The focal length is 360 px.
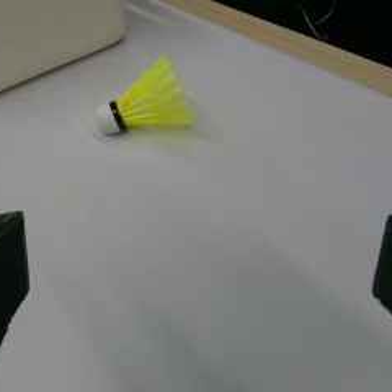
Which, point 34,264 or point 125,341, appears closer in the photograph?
point 125,341

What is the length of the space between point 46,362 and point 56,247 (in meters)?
0.075

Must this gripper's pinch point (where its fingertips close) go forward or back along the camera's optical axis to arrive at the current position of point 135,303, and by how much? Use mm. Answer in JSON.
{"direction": "forward", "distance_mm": 101}

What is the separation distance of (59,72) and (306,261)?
12.69 inches

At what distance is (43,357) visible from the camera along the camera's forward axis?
7.52 inches

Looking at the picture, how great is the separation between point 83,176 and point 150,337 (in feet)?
0.462

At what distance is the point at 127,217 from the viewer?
25.6 centimetres

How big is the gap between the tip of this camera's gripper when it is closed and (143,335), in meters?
0.119

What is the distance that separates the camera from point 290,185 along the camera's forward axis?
0.921ft

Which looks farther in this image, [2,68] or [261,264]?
[2,68]

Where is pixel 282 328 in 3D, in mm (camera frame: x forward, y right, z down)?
(207, 48, 76)

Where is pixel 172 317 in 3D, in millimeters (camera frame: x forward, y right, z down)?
(209, -14, 72)

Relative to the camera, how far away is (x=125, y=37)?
0.439 m

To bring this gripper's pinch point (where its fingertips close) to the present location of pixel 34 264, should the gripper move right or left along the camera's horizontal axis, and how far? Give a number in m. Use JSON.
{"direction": "left", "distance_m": 0.106}

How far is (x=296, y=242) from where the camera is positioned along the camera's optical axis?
246mm

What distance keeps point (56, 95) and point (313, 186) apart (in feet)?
0.862

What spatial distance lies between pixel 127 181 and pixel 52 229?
0.068 m

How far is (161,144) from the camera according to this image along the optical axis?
1.017 ft

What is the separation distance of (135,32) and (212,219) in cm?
31.1

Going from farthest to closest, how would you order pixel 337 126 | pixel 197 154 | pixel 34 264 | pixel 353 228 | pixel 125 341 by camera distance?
pixel 337 126
pixel 197 154
pixel 353 228
pixel 34 264
pixel 125 341

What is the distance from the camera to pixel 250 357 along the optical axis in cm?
19.6

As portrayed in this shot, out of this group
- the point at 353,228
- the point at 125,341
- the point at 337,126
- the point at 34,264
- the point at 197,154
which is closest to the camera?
the point at 125,341

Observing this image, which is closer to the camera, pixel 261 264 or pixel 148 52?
pixel 261 264

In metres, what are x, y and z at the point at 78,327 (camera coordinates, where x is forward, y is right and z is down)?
(0.202, -0.068, 0.077)

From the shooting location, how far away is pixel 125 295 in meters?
0.217

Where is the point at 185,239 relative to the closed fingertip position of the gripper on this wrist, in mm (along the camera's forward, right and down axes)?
(133, -6, 23)

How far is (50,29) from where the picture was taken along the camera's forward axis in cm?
34.5
